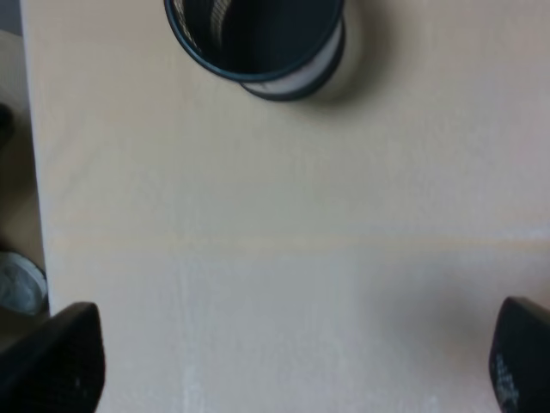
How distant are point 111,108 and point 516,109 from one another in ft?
0.796

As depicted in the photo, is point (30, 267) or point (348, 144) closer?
point (348, 144)

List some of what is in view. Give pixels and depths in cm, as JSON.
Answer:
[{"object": "cup", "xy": [259, 39], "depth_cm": 32.2}]

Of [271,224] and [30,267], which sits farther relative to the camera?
[30,267]

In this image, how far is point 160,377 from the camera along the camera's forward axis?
1.067 feet

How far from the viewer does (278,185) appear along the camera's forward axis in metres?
0.317

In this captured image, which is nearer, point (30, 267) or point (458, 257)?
point (458, 257)

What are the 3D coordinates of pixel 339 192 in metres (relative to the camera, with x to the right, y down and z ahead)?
(0.039, -0.007, 0.312)

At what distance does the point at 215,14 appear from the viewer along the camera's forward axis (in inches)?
12.36

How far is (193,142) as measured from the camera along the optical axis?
0.325 meters

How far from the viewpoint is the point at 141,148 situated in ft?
1.083

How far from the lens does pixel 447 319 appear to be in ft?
0.990

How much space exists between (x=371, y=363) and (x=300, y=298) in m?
0.056

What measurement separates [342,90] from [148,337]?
0.632 feet

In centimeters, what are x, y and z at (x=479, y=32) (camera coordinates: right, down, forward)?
(11.7, -9.8, 30.2)

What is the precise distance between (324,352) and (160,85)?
192 millimetres

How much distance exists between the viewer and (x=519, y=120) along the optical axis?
0.976ft

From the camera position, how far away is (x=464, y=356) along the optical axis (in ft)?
0.984
